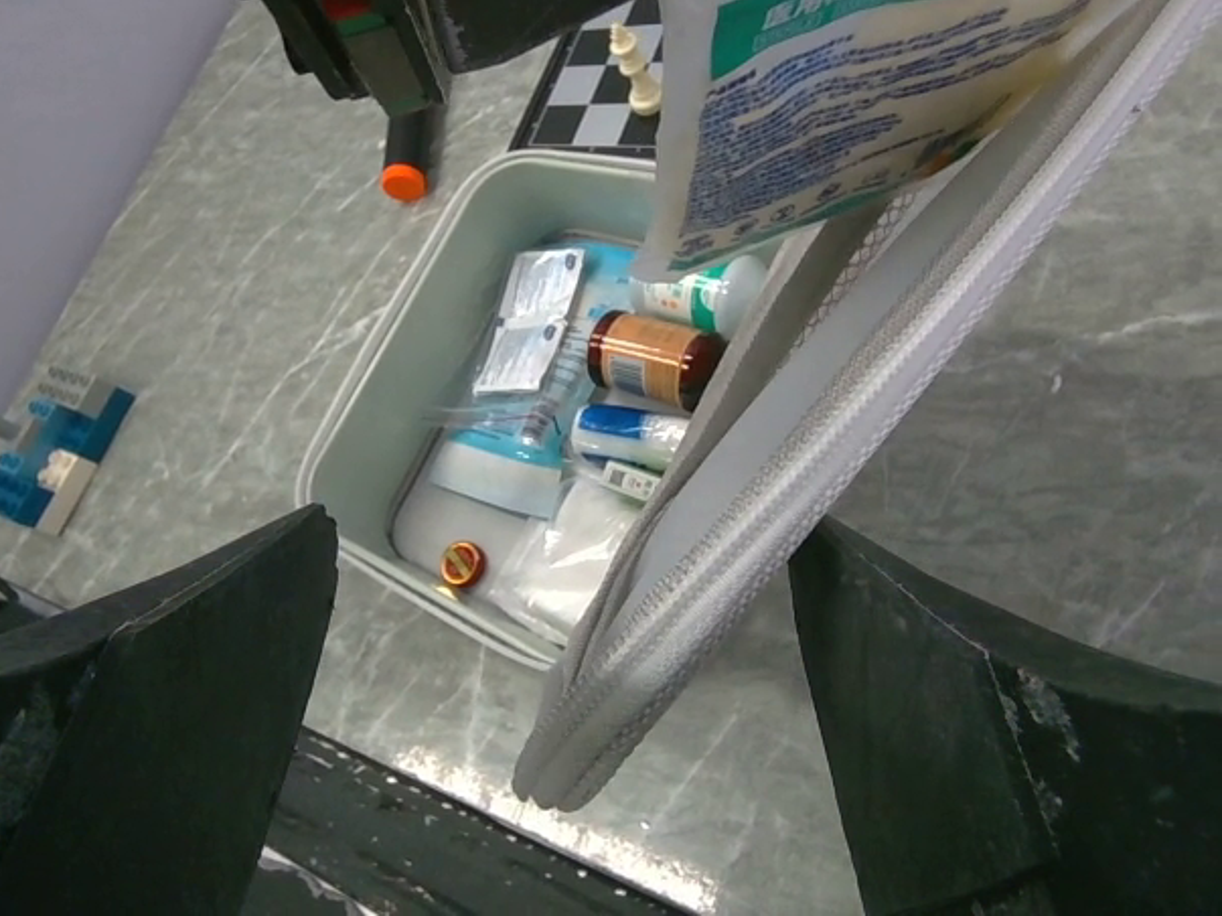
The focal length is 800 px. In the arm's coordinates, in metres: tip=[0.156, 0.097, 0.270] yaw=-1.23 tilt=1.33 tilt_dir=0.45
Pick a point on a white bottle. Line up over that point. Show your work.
White bottle: pixel (710, 298)
Where the gripper would land: (819, 685)
Offset right in the picture ≈ -0.026 m
Offset up in the picture ≈ 0.191 m
Picture right, in the arm's axes = (cos(yaw), sin(yaw)) = (cos(-1.23), sin(-1.23)) = (0.334, -0.942)
Picture up, in the arm's axes = (-sin(yaw), cos(yaw)) = (0.942, 0.334)
Move = offset right × picture right + offset up × picture up = -0.026 × (0.334, -0.942) + 0.191 × (0.942, 0.334) = (0.171, 0.088) m
Target = tip + move = (0.156, 0.097) + (0.171, 0.088) = (0.327, 0.185) m
Length of the move = √(0.171² + 0.088²) = 0.192 m
Lined up to begin with (within 0.02 m)? 0.192 ≥ 0.02, so no
